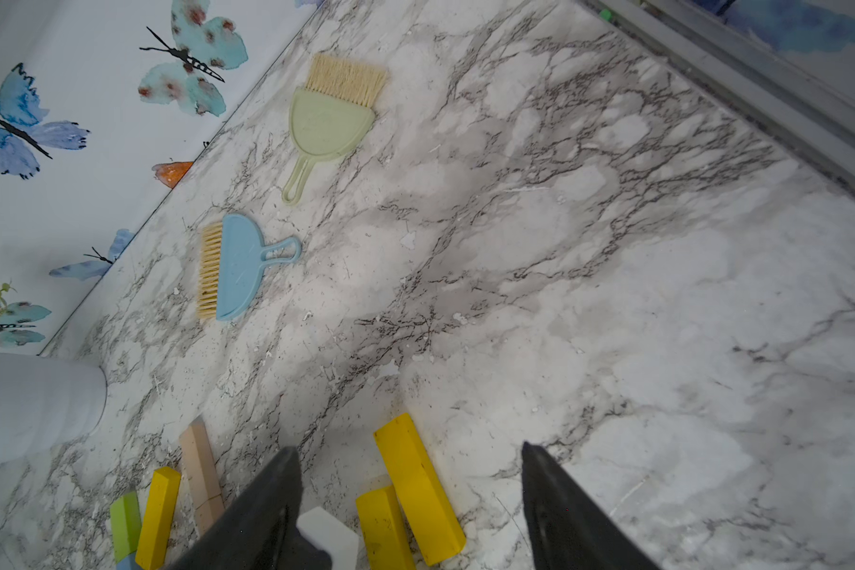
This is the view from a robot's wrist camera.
Find the distance between the wooden block near [194, 438] and the camera. The depth of the wooden block near [194, 438] is 34.6cm.
Find the distance between the laid yellow block near [165, 480] and the camera. The depth of the laid yellow block near [165, 480] is 35.4cm.
Which direction, left or right, aligns the end effector with the wooden block near [194, 438]? Relative to my fingers, the wooden block near [194, 438] is on my left.
left or right of the gripper, the laid yellow block near [165, 480]? With respect to the fingers, the laid yellow block near [165, 480] is located on the left.
To point my fingers straight at the laid yellow block near [165, 480], up or down in my image? To point straight at the laid yellow block near [165, 480], the robot's hand shifts in its camera picture down.
